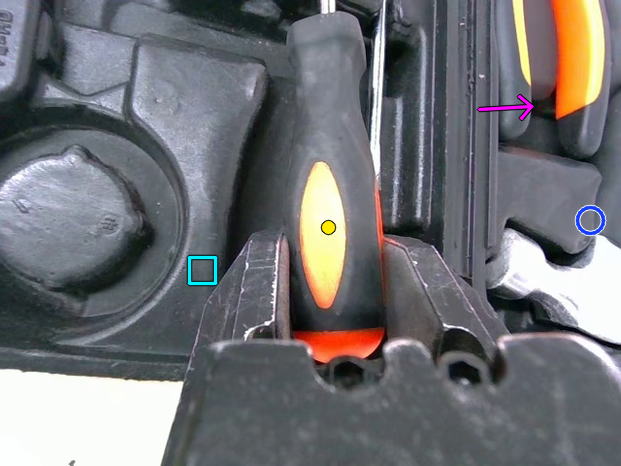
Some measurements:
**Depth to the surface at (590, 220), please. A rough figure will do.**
0.14 m

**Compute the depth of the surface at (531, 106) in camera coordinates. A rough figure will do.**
0.14 m

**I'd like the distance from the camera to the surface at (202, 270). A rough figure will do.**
0.09 m

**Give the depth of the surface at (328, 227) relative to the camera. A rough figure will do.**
0.09 m

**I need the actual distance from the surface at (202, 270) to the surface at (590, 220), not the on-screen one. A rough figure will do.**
0.14 m

